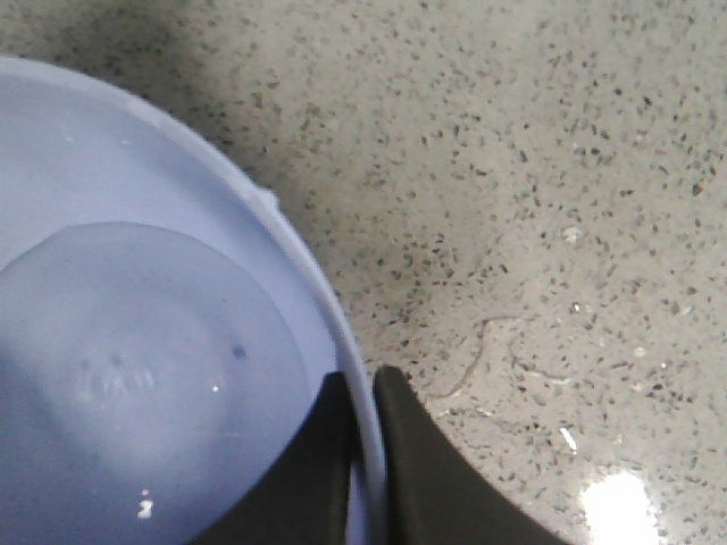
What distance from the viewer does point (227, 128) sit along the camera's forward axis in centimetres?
16.7

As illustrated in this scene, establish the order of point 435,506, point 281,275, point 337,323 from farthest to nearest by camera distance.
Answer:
point 281,275 → point 337,323 → point 435,506

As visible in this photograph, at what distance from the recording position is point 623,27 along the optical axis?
16.5 cm

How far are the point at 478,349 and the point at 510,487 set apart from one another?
40 millimetres

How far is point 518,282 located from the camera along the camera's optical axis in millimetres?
163

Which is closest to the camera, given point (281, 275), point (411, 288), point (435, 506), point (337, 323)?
point (435, 506)

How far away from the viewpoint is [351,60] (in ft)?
0.547

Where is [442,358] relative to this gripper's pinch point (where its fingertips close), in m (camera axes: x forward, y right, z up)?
(0.046, 0.021, 0.003)

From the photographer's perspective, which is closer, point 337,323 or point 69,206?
point 337,323

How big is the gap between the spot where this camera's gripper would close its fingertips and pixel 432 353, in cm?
5.0

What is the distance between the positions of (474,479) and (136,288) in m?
0.110

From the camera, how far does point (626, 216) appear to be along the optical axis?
6.41 inches

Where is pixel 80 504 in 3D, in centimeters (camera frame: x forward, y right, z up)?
(15.2, -7.8, -6.6)

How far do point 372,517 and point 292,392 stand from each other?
6.7cm

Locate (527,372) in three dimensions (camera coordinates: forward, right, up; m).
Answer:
(0.162, 0.046, -0.033)

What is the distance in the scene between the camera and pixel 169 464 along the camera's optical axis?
0.151 m

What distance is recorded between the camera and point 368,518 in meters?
0.088

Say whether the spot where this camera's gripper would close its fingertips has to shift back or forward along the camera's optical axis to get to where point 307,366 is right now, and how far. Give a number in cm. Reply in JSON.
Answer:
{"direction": "forward", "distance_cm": 3.1}

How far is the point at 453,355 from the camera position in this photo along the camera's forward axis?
163 mm

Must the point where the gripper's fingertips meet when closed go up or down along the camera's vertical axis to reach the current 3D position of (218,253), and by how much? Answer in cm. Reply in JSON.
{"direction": "up", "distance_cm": 3.4}

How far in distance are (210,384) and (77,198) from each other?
59mm

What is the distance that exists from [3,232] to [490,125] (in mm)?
136

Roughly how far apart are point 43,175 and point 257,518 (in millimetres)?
107

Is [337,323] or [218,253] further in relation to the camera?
[218,253]

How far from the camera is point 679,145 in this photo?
16.3 centimetres

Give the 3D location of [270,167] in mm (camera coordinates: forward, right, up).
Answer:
(166, -29, 28)
